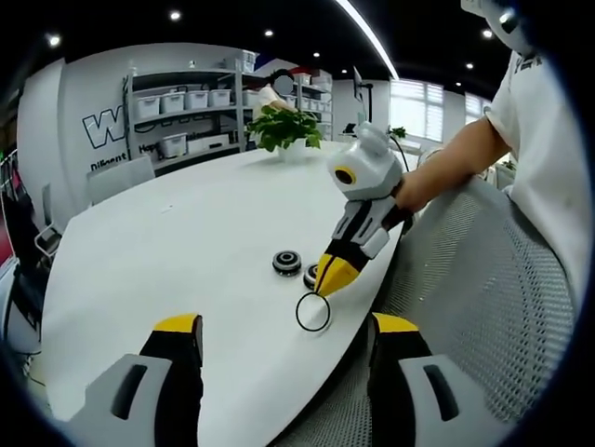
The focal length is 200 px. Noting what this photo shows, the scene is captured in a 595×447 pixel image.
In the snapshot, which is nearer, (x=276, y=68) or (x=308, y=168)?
(x=308, y=168)

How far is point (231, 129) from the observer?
106.52 inches

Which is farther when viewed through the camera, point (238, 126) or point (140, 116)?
point (238, 126)

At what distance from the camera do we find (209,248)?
0.34 metres

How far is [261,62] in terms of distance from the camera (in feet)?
9.12

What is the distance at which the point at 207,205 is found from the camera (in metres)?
0.52

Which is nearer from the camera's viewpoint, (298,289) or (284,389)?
(284,389)

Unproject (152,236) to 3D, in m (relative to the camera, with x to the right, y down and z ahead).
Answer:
(-0.331, 0.022, 0.377)

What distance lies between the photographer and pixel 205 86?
2.16 meters

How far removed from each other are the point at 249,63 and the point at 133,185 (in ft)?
8.22

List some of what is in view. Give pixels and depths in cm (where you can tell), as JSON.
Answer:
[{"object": "grey mesh chair", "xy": [483, 308]}, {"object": "wheels", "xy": [286, 264], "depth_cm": 28.0}, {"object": "ring", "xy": [297, 314]}]

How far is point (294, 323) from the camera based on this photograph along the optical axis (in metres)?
0.21

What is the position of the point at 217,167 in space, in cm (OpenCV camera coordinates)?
(-40.5, -31.8, 96.5)

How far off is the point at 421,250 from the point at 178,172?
1.15 meters

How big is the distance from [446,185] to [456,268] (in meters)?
0.13

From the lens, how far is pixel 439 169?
0.717 feet

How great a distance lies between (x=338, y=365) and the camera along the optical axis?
17.0 cm

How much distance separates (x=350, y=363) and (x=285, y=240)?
0.783 feet
